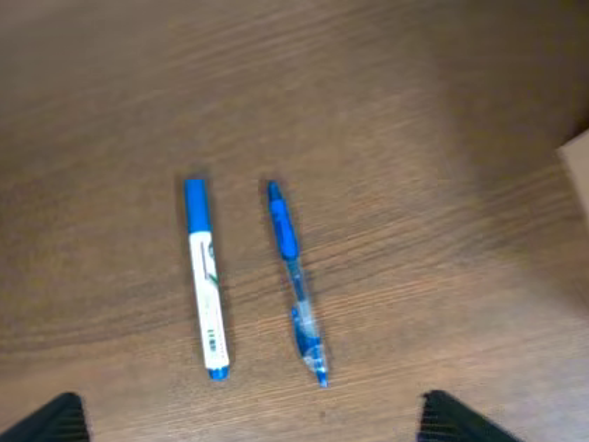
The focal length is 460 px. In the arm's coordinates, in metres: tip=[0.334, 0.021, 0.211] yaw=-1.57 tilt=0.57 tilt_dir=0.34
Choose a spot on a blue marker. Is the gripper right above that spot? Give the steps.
Blue marker: at (206, 282)
Where the gripper would land: (324, 328)
Offset right in the picture ≈ -0.079 m
Offset up in the picture ≈ 0.031 m
Picture right, in the arm's axes = (cos(yaw), sin(yaw)) = (cos(-1.57), sin(-1.57)) = (0.001, -1.000)
Picture up, in the arm's axes = (-sin(yaw), cos(yaw)) = (1.000, 0.001)
Move = offset right × picture right + offset up × picture up = -0.079 × (0.001, -1.000) + 0.031 × (1.000, 0.001) = (0.031, 0.079) m
Target = tip + move = (0.334, 0.021) + (0.031, 0.079) = (0.365, 0.100) m
Length of the move = √(0.031² + 0.079²) = 0.085 m
Lined up (within 0.02 m)? 0.085 ≥ 0.02, so no
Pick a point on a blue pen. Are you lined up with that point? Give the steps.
Blue pen: at (309, 343)
Where the gripper would land: (324, 328)
Offset right in the picture ≈ -0.010 m
Offset up in the picture ≈ -0.009 m
Picture right, in the arm's axes = (cos(yaw), sin(yaw)) = (cos(-1.57), sin(-1.57)) = (0.001, -1.000)
Picture up, in the arm's axes = (-sin(yaw), cos(yaw)) = (1.000, 0.001)
Move = offset right × picture right + offset up × picture up = -0.010 × (0.001, -1.000) + (-0.009) × (1.000, 0.001) = (-0.009, 0.010) m
Target = tip + move = (0.334, 0.021) + (-0.009, 0.010) = (0.325, 0.031) m
Length of the move = √((-0.009)² + 0.010²) = 0.013 m
Lined up (within 0.02 m)? 0.013 < 0.02, so yes
